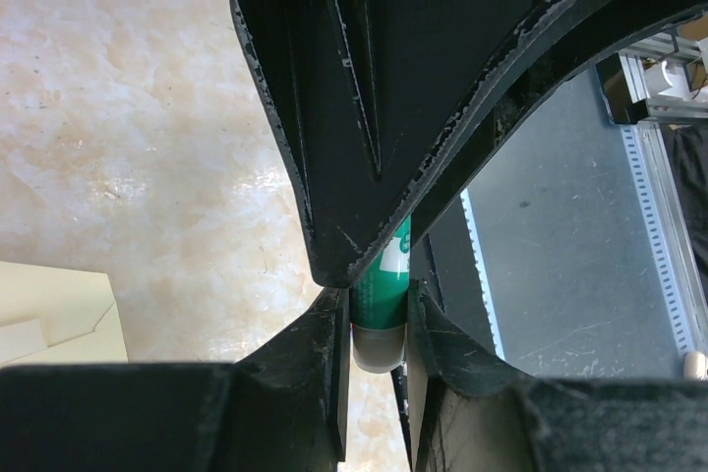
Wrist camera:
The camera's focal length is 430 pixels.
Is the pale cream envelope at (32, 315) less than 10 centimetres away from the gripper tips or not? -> no
